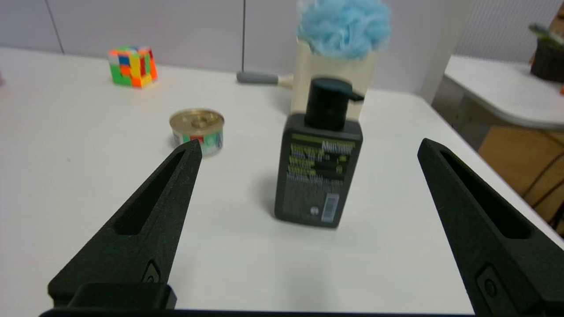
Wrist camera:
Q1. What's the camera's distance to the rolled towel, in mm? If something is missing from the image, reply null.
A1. null

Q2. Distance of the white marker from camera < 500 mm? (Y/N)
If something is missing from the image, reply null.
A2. null

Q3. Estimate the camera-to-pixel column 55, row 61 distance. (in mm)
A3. 583 mm

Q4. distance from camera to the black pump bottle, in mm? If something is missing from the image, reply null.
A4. 237 mm

